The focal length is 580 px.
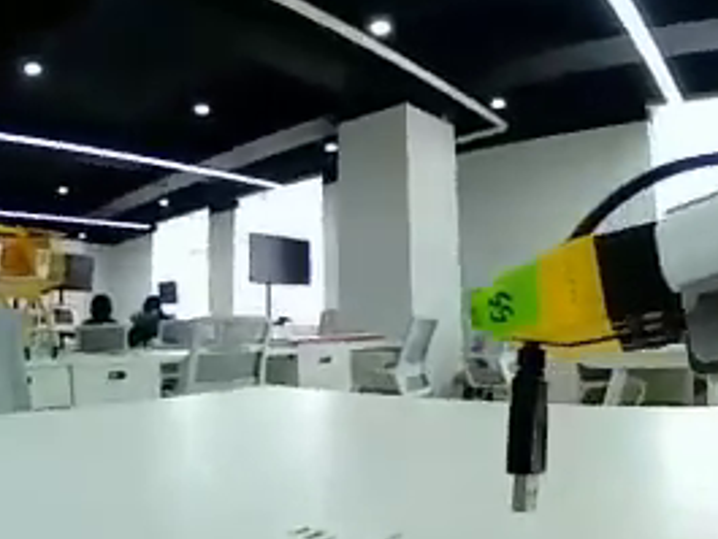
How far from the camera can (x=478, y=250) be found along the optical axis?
5.54 meters

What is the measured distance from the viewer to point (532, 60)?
4.08 m

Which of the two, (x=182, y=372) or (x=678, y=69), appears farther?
(x=678, y=69)

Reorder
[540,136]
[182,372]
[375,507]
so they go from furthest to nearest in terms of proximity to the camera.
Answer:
[540,136] > [182,372] > [375,507]

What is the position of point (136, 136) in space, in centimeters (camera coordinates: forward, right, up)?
(521.9, -218.7, 131.2)

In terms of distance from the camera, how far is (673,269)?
0.432 feet

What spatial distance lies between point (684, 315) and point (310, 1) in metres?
3.66

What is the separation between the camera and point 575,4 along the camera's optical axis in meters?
3.27

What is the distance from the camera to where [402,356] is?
328.0cm

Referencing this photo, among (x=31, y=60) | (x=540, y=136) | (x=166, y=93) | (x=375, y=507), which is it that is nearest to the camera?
(x=375, y=507)

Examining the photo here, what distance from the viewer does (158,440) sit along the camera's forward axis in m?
0.52

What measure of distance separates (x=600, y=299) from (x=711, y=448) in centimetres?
35.6

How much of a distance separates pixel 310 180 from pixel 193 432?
5763 mm

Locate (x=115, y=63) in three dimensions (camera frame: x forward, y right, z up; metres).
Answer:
(3.853, -1.857, 1.563)

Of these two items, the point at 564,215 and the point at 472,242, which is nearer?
the point at 564,215

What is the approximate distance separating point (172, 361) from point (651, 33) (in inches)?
126.42

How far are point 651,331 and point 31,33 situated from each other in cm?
423.0

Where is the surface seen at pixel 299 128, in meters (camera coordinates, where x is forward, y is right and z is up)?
(5.360, -0.580, 1.349)

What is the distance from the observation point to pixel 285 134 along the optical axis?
17.859 feet

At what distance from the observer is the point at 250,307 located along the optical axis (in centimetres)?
606.5

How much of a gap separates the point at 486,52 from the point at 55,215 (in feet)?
16.57

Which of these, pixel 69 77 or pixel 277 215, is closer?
pixel 69 77

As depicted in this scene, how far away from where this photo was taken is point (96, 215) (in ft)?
20.09
